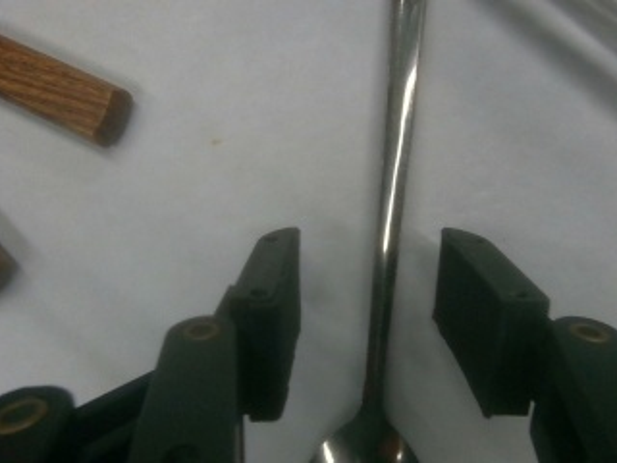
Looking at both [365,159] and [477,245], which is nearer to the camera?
[477,245]

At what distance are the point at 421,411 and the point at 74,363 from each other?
0.328ft

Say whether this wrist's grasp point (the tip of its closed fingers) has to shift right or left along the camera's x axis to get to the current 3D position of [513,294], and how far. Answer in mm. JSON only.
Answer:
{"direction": "right", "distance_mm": 20}

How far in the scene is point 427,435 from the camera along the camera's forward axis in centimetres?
11.4

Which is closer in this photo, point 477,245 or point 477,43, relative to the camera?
point 477,245

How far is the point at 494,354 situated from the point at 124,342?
101mm

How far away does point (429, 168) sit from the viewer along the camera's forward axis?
11.5 cm

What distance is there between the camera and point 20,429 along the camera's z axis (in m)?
0.052

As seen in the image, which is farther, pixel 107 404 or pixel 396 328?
pixel 396 328

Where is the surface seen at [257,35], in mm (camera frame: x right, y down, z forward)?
(-14, -56, 121)

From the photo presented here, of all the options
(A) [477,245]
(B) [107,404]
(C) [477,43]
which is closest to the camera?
(B) [107,404]

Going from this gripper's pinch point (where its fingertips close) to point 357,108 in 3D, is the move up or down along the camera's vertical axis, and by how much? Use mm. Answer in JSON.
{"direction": "up", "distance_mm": 41}

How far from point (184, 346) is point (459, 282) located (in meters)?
0.053

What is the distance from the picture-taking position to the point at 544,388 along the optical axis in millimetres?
64

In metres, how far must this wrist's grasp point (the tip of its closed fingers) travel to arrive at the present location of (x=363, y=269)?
0.006

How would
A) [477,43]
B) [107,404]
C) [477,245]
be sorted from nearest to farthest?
[107,404] < [477,245] < [477,43]

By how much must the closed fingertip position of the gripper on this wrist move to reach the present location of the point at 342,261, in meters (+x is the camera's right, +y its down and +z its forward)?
(-0.005, 0.002, 0.006)

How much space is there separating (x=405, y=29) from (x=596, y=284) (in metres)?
0.088

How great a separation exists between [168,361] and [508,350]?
0.054 metres

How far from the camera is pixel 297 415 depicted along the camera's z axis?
4.64 inches

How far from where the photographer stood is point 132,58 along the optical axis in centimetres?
12.4

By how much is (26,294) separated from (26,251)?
0.012 m

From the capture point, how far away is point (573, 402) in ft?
0.176

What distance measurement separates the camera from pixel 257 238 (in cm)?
12.0

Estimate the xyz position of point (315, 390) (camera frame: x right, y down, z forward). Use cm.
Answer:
(0.2, 4.5, 11.8)

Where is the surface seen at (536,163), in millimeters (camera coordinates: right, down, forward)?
(63, -19, 112)

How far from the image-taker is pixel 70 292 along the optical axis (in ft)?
0.409
